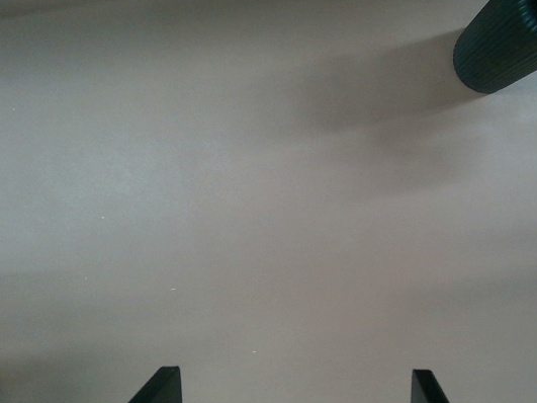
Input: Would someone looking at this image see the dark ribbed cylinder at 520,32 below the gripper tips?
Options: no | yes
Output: no
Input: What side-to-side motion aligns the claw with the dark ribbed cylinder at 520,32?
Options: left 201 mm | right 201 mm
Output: right 201 mm
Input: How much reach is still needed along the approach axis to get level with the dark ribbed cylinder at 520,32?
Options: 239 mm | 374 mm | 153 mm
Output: 239 mm
